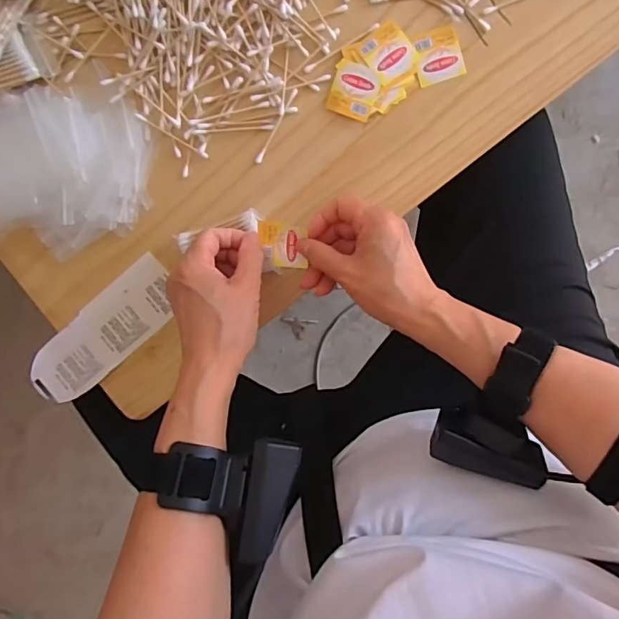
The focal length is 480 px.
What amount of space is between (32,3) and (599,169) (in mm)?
874

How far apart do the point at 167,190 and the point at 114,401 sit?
0.207 metres

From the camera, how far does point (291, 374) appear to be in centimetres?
96.4

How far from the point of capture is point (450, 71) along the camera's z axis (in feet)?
1.224

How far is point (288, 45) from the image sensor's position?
0.374m

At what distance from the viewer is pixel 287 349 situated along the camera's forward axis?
949 mm

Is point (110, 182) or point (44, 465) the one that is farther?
point (44, 465)

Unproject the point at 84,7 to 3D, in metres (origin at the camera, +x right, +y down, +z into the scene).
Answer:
(-0.194, -0.260, 0.376)

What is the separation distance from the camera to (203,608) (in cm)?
29.0

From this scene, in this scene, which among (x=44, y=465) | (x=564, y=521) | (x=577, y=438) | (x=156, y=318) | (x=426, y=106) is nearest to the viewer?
(x=577, y=438)

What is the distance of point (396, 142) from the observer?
1.276 feet

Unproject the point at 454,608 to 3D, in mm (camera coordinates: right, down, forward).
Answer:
(71, 144, 261)

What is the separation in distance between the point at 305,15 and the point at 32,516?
3.576 feet

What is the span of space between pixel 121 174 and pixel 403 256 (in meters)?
0.252

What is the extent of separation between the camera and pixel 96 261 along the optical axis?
0.445 meters

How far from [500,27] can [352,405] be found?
347 millimetres

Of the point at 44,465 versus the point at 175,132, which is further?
the point at 44,465

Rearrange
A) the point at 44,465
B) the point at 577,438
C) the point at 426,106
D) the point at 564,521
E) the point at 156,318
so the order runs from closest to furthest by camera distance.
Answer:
the point at 577,438, the point at 564,521, the point at 426,106, the point at 156,318, the point at 44,465

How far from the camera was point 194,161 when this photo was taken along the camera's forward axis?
0.409m

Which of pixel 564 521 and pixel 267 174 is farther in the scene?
pixel 267 174

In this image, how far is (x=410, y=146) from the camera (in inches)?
15.30

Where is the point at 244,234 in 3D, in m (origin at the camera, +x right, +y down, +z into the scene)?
(-0.054, -0.064, 0.387)
